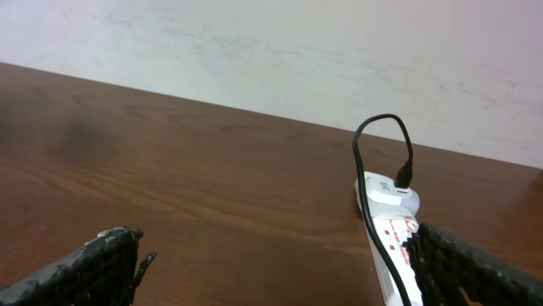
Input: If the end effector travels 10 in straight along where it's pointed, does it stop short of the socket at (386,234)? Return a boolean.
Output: false
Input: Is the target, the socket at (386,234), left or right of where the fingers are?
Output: right
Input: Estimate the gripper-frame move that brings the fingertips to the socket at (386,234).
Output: 5.2 in right / 5.6 in down / 6.8 in forward
